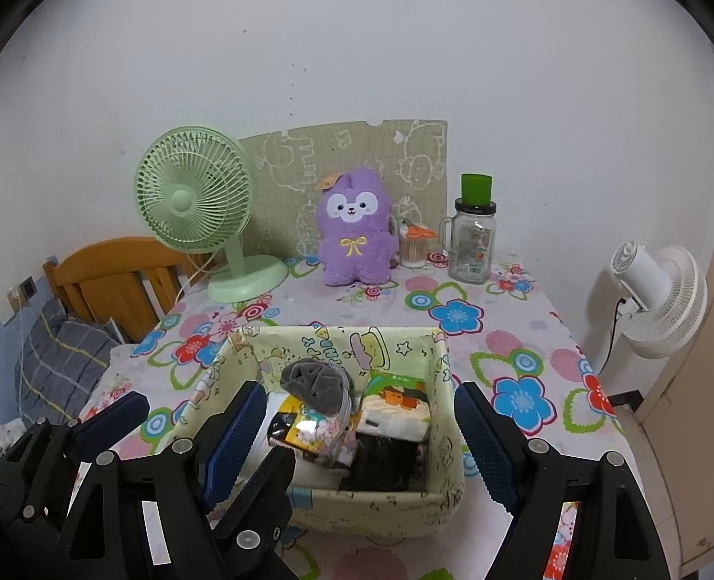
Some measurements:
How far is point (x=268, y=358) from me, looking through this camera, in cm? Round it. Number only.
28
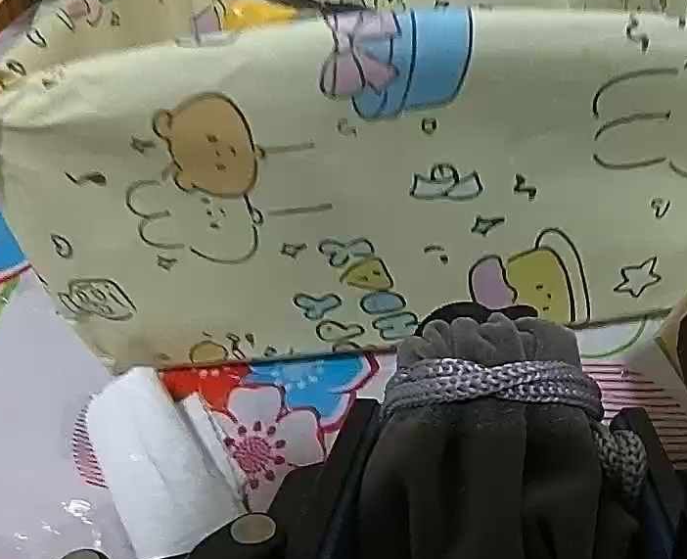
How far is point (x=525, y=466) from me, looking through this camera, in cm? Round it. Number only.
9
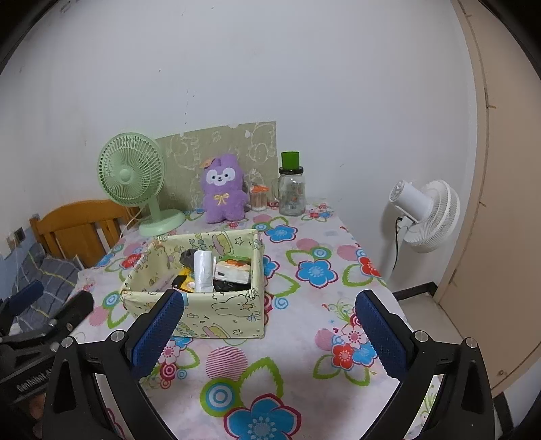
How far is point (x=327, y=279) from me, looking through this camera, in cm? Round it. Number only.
37
